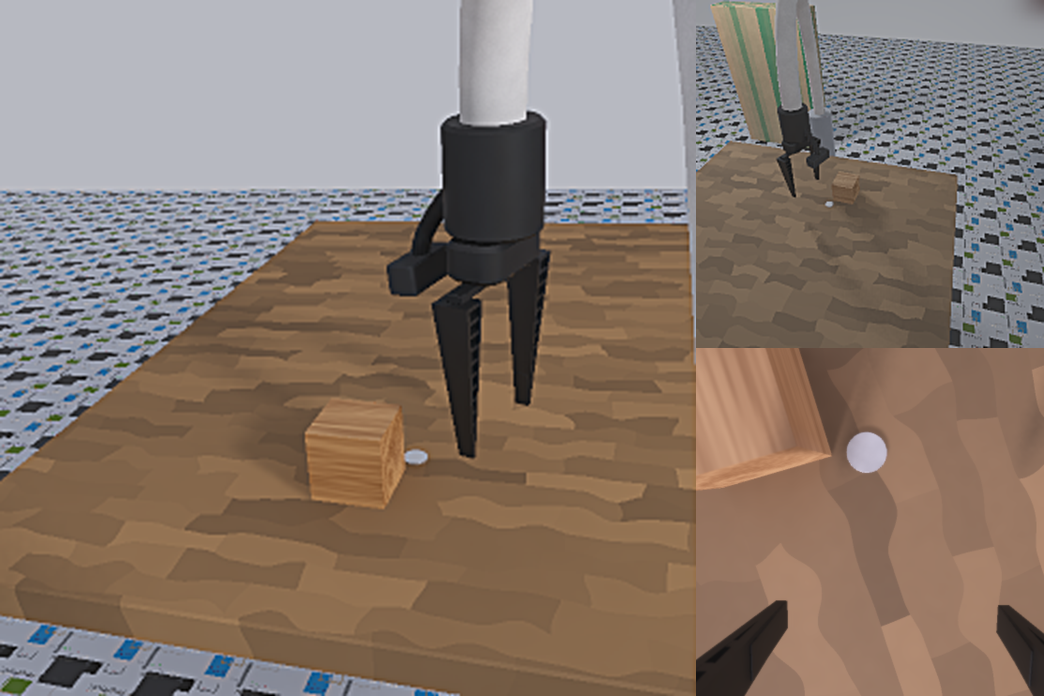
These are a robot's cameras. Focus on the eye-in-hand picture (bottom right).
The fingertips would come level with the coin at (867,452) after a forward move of 4 cm.
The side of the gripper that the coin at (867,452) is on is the left.
